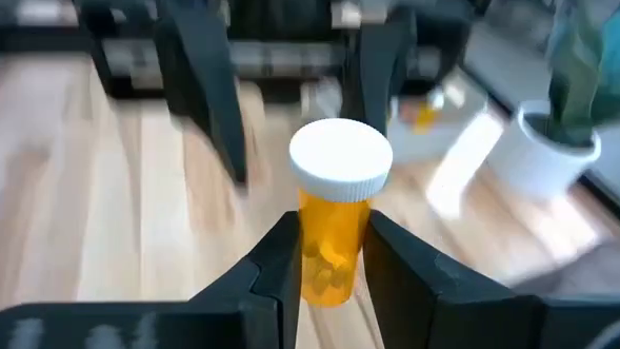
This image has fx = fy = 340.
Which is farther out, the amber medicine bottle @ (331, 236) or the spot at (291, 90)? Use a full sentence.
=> For the amber medicine bottle @ (331, 236) versus the spot at (291, 90), the deeper object is the spot at (291, 90).
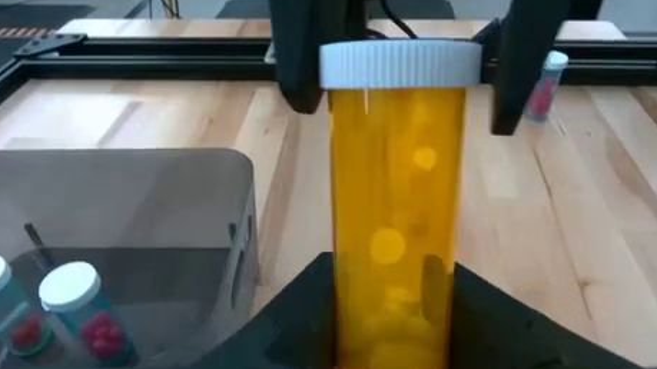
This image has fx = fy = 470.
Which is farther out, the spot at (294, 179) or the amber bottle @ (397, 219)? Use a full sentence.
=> For the spot at (294, 179) versus the amber bottle @ (397, 219), the deeper object is the spot at (294, 179).
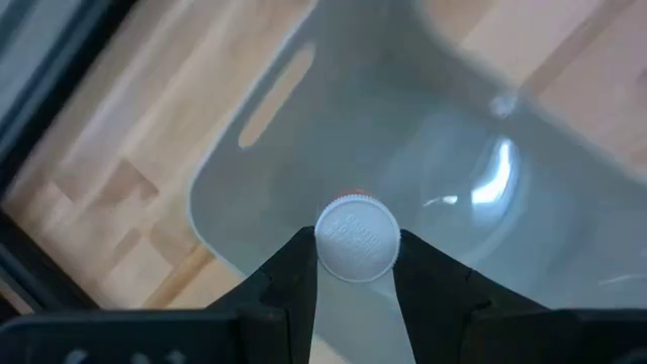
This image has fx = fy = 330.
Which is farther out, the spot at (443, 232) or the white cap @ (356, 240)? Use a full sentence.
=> For the spot at (443, 232) versus the white cap @ (356, 240), the deeper object is the spot at (443, 232).
